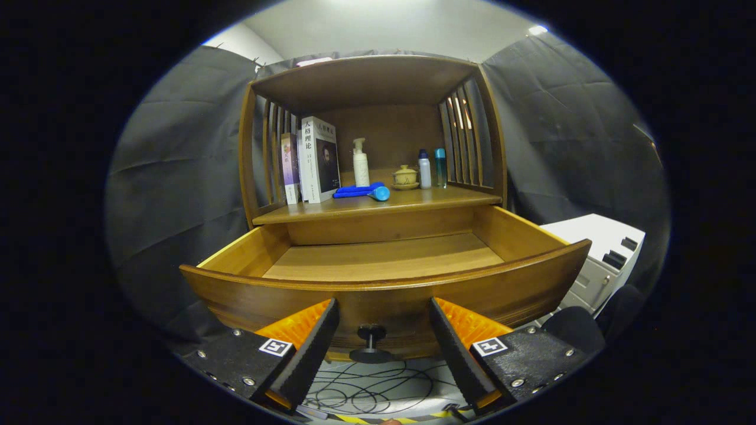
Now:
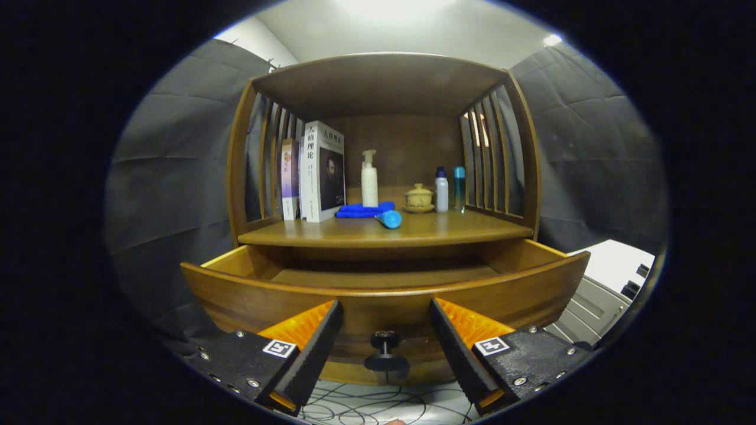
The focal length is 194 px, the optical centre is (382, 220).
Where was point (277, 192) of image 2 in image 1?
[280, 180]
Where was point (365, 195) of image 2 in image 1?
[358, 177]
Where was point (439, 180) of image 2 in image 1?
[422, 161]
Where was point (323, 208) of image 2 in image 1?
[323, 190]
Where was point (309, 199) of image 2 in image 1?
[310, 184]
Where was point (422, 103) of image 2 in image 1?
[403, 94]
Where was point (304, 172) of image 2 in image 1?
[304, 161]
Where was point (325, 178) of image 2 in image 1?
[322, 165]
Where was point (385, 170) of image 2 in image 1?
[374, 155]
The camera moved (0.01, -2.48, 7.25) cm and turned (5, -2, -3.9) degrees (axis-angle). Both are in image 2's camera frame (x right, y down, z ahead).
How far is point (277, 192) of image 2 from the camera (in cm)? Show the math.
Match in image 1: (280, 180)
Lens distortion: too large to triangulate
Estimated depth: about 41.1 cm
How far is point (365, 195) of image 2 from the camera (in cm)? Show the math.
Match in image 1: (358, 177)
Lens distortion: small
Without the rotation = (358, 177) rotated by (-5, 2, 3.9) degrees = (368, 193)
Parallax in x = 368 - 365 = 3 px, too small to triangulate
Estimated depth: about 49.3 cm
